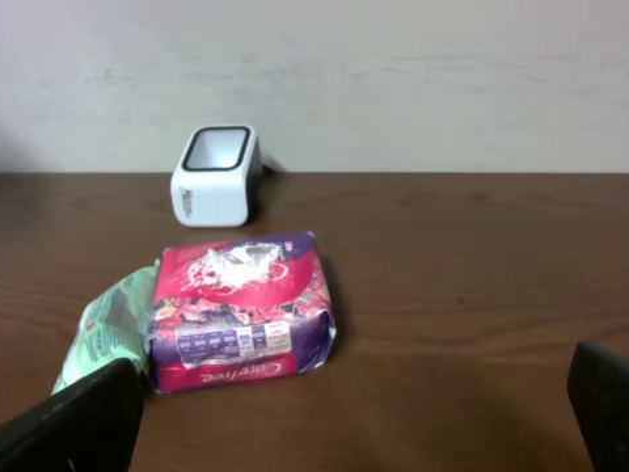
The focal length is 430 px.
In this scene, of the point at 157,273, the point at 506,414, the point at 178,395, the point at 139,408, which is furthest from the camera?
the point at 157,273

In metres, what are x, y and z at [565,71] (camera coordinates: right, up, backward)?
(0.303, 0.199, -0.489)

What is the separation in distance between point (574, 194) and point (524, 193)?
60 mm

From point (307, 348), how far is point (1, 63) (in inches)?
24.44

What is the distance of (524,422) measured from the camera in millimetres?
258

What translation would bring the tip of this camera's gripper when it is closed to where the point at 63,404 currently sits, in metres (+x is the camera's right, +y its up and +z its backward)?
(-0.049, 0.006, 0.020)

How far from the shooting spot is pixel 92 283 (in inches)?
17.02

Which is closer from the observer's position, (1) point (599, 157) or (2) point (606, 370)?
(2) point (606, 370)

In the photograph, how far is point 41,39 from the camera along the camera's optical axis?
1.928ft

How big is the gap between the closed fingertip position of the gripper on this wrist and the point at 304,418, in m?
0.203

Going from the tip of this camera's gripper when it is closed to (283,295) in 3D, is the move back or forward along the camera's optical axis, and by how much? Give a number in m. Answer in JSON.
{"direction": "forward", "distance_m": 0.205}

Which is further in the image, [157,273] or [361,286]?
[361,286]

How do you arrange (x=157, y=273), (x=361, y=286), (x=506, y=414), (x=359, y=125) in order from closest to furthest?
(x=506, y=414), (x=157, y=273), (x=361, y=286), (x=359, y=125)

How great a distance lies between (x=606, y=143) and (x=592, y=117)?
4.2 centimetres

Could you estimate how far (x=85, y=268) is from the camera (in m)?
0.457

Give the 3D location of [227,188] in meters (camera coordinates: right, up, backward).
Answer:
(-0.094, 0.052, -0.471)

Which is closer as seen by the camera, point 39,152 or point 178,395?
point 178,395

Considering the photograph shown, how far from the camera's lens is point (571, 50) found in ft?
1.563

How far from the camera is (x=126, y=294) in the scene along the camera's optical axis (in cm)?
32.5

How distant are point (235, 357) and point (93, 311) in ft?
0.348

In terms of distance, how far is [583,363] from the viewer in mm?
88

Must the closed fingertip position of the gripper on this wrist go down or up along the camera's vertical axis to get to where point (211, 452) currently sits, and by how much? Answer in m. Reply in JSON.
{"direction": "down", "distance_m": 0.099}

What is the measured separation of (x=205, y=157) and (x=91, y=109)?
24.8 centimetres

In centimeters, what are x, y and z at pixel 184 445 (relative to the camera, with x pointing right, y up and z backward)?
(-8.1, -13.1, -27.2)

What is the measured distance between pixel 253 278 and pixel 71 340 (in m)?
0.174

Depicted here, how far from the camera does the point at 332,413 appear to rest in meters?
0.279

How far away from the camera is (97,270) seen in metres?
0.450
